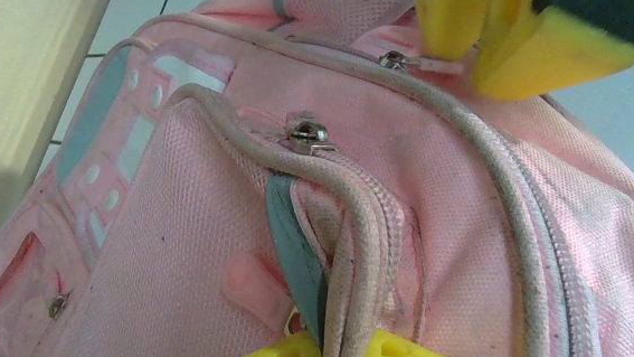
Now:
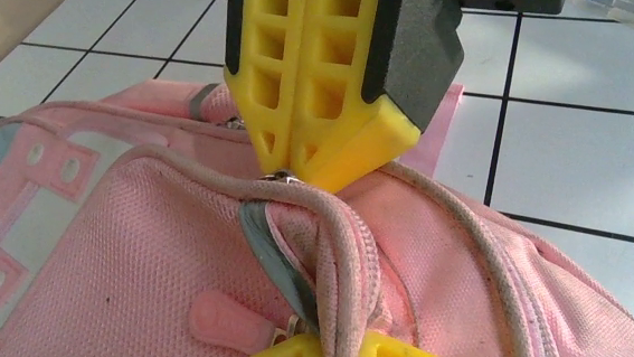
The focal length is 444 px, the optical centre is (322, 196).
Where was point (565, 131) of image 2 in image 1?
out of view
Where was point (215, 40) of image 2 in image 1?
out of view
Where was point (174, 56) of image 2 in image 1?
out of view
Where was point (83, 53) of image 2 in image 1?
out of view
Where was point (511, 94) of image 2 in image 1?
out of view
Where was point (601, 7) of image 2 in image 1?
out of view
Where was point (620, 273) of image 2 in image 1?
out of view
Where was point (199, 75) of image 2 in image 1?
out of view
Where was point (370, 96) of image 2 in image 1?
moved
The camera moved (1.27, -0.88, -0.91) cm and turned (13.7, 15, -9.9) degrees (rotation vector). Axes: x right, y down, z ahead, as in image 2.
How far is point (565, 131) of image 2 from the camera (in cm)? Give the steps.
Same point in image 1: out of view, so can't triangulate
Depth by eye ≈ 29.8 cm
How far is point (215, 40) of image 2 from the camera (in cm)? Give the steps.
Same point in image 1: out of view, so can't triangulate
Depth by eye ≈ 42.1 cm
